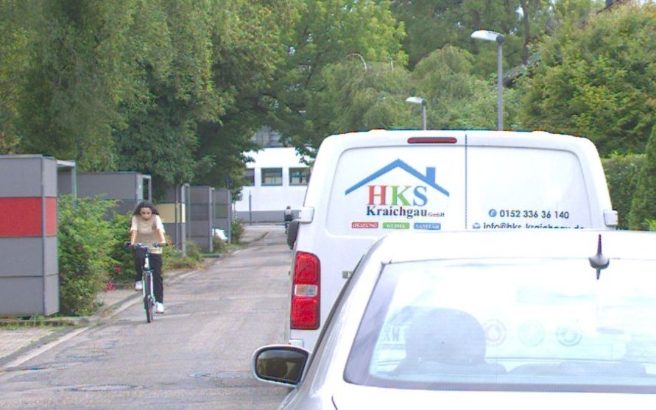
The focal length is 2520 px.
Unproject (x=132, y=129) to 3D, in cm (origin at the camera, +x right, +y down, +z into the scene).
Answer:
(-420, -160, 5440)

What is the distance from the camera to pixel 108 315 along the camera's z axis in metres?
35.7

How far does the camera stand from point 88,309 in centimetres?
3845

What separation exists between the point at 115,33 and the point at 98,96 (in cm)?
174

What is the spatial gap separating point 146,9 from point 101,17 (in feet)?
8.92

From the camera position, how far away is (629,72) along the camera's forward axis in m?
35.1

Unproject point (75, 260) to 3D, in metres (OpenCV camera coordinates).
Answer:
(-3.58, 0.78, 35.95)

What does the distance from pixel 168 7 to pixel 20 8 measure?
4.06 meters

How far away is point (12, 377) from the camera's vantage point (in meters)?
24.3

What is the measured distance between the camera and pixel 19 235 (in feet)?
115

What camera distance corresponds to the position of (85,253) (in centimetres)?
3814

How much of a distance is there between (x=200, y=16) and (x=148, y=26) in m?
3.45

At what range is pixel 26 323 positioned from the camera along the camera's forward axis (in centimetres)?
3449

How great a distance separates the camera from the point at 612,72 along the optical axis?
35.2 meters

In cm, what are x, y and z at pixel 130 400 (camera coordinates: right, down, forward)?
(-158, 155, 2026)

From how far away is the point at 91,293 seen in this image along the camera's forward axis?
38.4m

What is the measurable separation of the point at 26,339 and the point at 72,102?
20628mm
